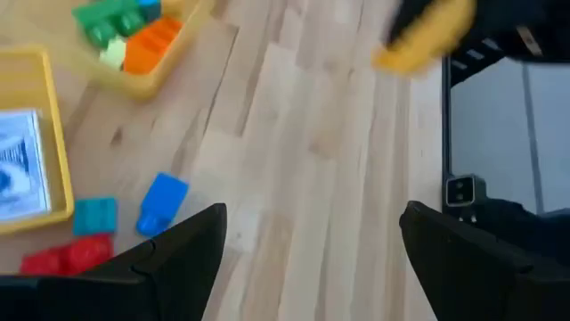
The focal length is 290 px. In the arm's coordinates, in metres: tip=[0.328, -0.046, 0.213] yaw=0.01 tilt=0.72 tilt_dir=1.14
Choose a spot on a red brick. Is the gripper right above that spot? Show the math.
Red brick: pixel (68, 255)
Going straight down, the gripper lands at: (223, 237)
Offset right in the picture ~ -0.132 m
Offset up in the picture ~ -0.018 m
Picture right, in the arm's axes = (cos(yaw), sin(yaw)) = (cos(0.01), sin(0.01)) = (1.000, 0.010)
Picture up, in the arm's axes = (-sin(yaw), cos(yaw)) = (-0.010, 1.000)
Move = offset right * picture right + offset up * picture up = -0.132 * (1.000, 0.010) + (-0.018) * (-0.010, 1.000) = (-0.132, -0.019) m
New position = tip + move = (0.328, -0.046) + (-0.132, -0.019) = (0.196, -0.065) m
Distance to move = sqrt((-0.132)**2 + (-0.019)**2) = 0.133 m
Lined up (within 0.02 m)? 0.133 >= 0.02, so no
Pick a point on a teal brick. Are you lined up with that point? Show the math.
Teal brick: pixel (94, 215)
Going straight down, the gripper lands at: (223, 237)
Offset right in the picture ~ -0.121 m
Offset up in the picture ~ 0.016 m
Picture right, in the arm's axes = (cos(yaw), sin(yaw)) = (cos(0.01), sin(0.01)) = (1.000, 0.010)
Picture up, in the arm's axes = (-sin(yaw), cos(yaw)) = (-0.010, 1.000)
Move = offset right * picture right + offset up * picture up = -0.121 * (1.000, 0.010) + 0.016 * (-0.010, 1.000) = (-0.121, 0.015) m
New position = tip + move = (0.328, -0.046) + (-0.121, 0.015) = (0.207, -0.031) m
Distance to move = sqrt((-0.121)**2 + 0.015**2) = 0.122 m
Lined up (within 0.02 m)? 0.122 >= 0.02, so no
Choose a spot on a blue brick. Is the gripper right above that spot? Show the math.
Blue brick: pixel (164, 200)
Going straight down, the gripper lands at: (223, 237)
Offset right in the picture ~ -0.064 m
Offset up in the picture ~ 0.033 m
Picture right, in the arm's axes = (cos(yaw), sin(yaw)) = (cos(0.01), sin(0.01)) = (1.000, 0.010)
Picture up, in the arm's axes = (-sin(yaw), cos(yaw)) = (-0.010, 1.000)
Move = offset right * picture right + offset up * picture up = -0.064 * (1.000, 0.010) + 0.033 * (-0.010, 1.000) = (-0.064, 0.032) m
New position = tip + move = (0.328, -0.046) + (-0.064, 0.032) = (0.264, -0.014) m
Distance to move = sqrt((-0.064)**2 + 0.032**2) = 0.072 m
Lined up (within 0.02 m)? 0.072 >= 0.02, so no
